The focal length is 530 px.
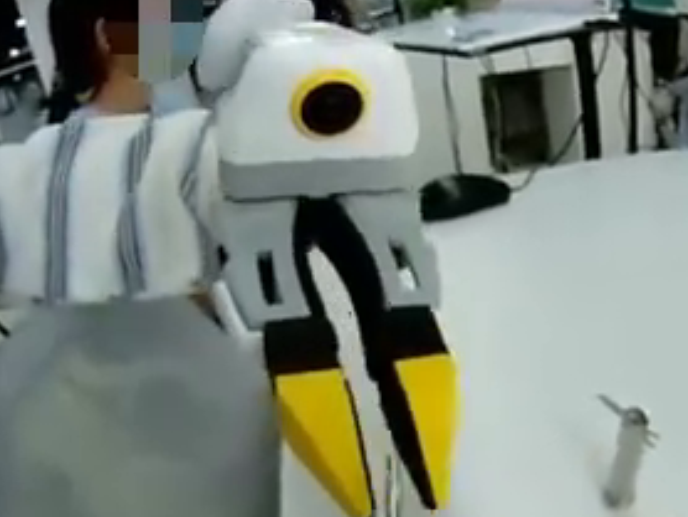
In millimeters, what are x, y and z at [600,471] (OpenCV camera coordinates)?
(138, 110, 241)

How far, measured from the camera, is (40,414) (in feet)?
0.738

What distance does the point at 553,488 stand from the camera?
9.47 inches

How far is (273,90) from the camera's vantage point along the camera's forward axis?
17.5cm

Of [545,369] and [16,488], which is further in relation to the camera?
[545,369]

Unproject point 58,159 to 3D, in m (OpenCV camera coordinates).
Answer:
(-0.166, -0.065, 0.274)

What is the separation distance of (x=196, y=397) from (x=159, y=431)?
4.1 centimetres

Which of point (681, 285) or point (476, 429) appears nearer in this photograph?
point (476, 429)

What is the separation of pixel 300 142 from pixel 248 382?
0.222m

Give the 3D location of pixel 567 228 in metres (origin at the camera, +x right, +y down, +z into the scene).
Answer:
(0.214, -0.035, 0.477)

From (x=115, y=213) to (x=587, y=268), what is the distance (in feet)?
1.181

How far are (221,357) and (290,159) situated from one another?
205 millimetres

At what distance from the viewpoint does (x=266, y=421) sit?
1.137 ft

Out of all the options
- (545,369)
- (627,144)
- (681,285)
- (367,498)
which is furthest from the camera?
(627,144)

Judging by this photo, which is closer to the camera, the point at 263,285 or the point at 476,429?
the point at 263,285

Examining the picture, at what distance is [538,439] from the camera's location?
0.274 metres

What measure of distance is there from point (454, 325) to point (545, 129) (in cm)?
218.5

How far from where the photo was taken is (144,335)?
0.310 metres

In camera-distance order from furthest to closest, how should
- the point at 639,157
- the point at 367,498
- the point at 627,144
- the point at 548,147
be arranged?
the point at 548,147 > the point at 627,144 > the point at 639,157 > the point at 367,498

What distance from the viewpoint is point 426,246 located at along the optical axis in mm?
201

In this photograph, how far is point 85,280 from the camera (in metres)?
0.279

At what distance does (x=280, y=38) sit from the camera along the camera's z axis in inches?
6.98

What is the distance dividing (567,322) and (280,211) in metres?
0.250
